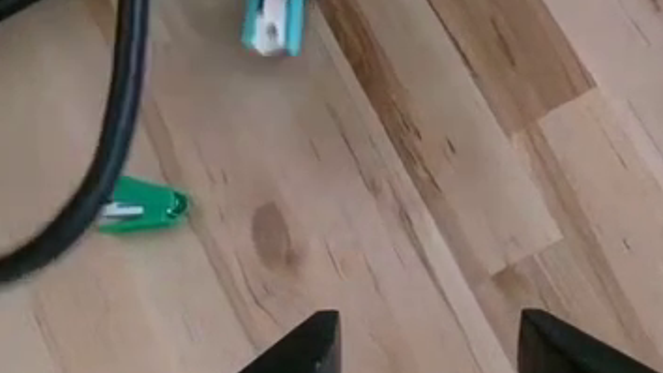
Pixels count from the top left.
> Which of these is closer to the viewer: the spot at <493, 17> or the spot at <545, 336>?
spot at <545, 336>
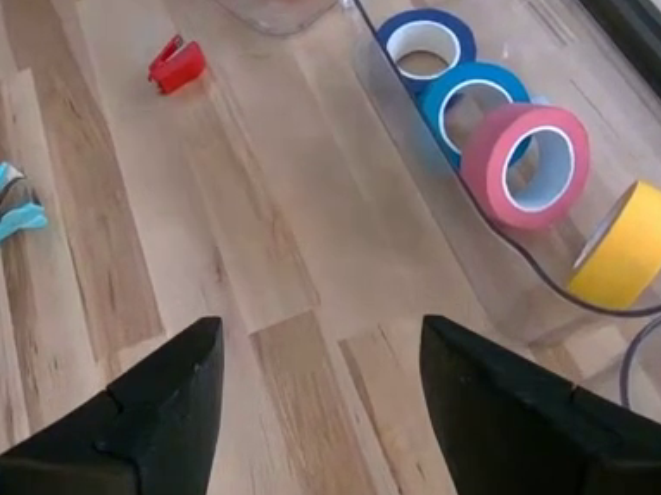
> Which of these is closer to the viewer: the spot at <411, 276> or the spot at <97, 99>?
spot at <411, 276>
